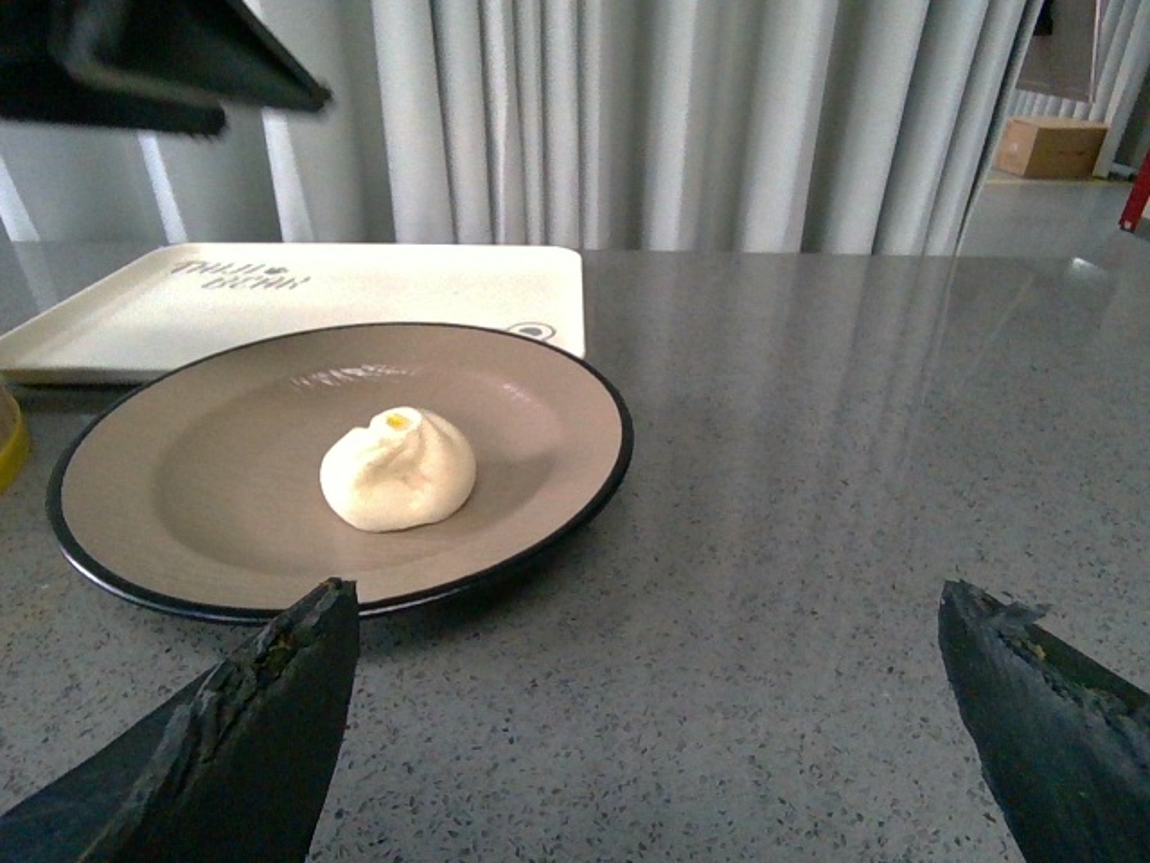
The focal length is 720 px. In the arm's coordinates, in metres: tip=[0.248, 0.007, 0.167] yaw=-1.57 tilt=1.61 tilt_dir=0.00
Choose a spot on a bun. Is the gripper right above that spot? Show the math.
Bun: pixel (394, 471)
Spot straight below the gripper: below the image
Offset right in the image ≈ -0.076 m
Offset up in the image ≈ 0.149 m
Image right, in the arm's axes = (cos(yaw), sin(yaw)) = (cos(-1.57), sin(-1.57)) = (0.001, -1.000)
Image up, in the arm's axes = (-sin(yaw), cos(yaw)) = (1.000, 0.001)
Move = offset right · image right + offset up · image up = -0.076 · (0.001, -1.000) + 0.149 · (1.000, 0.001) = (0.149, 0.076) m
Goal = tip + move = (0.248, 0.007) + (0.149, 0.076) = (0.397, 0.083) m
Length of the move = √(0.149² + 0.076²) = 0.167 m
Lined up (within 0.02 m)? 0.167 ≥ 0.02, so no
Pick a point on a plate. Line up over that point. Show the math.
Plate: pixel (216, 504)
Spot straight below the gripper: below the image
Offset right in the image ≈ -0.158 m
Offset up in the image ≈ 0.169 m
Image right, in the arm's axes = (cos(yaw), sin(yaw)) = (cos(-1.57), sin(-1.57)) = (0.001, -1.000)
Image up, in the arm's axes = (-sin(yaw), cos(yaw)) = (1.000, 0.001)
Move = offset right · image right + offset up · image up = -0.158 · (0.001, -1.000) + 0.169 · (1.000, 0.001) = (0.169, 0.158) m
Goal = tip + move = (0.248, 0.007) + (0.169, 0.158) = (0.417, 0.165) m
Length of the move = √(0.169² + 0.158²) = 0.231 m
Lined up before moving (within 0.02 m)? 0.231 ≥ 0.02, so no
